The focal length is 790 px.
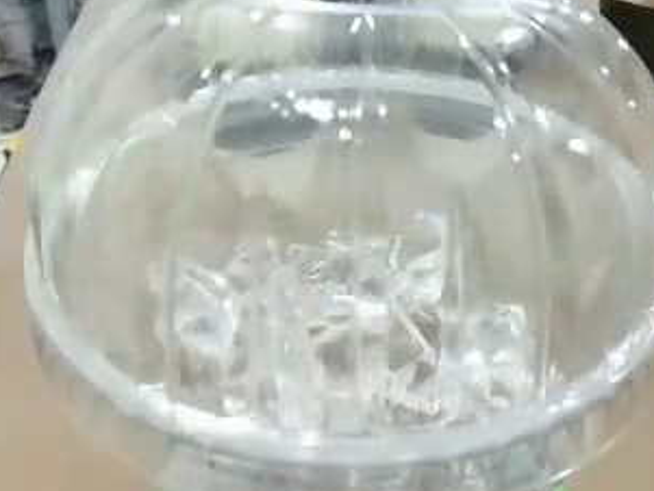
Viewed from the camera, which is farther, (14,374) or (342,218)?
(14,374)

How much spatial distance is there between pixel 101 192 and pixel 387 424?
44 mm

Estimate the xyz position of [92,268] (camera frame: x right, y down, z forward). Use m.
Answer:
(-0.028, 0.003, 0.091)

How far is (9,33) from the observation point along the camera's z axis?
2720mm

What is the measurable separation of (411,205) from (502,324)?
0.017 m

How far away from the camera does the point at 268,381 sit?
8.7cm

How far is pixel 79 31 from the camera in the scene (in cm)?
78.8

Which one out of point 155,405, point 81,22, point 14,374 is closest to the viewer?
point 155,405

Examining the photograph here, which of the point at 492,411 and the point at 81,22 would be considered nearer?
the point at 492,411

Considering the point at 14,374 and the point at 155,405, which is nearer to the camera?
the point at 155,405

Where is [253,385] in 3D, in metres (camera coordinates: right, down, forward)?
(-0.008, 0.016, 0.087)

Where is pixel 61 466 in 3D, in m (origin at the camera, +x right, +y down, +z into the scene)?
(-0.119, 0.096, 0.326)

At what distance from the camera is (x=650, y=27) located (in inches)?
16.85

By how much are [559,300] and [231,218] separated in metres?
0.040

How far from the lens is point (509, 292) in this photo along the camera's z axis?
0.089 meters

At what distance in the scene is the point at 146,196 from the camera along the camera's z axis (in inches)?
3.64

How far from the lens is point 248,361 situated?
8.8cm

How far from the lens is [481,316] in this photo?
0.088 meters

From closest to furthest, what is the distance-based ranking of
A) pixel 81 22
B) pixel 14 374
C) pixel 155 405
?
pixel 155 405 → pixel 14 374 → pixel 81 22

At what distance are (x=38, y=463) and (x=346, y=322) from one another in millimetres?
288

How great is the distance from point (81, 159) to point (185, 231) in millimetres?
18

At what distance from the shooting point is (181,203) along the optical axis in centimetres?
9.2
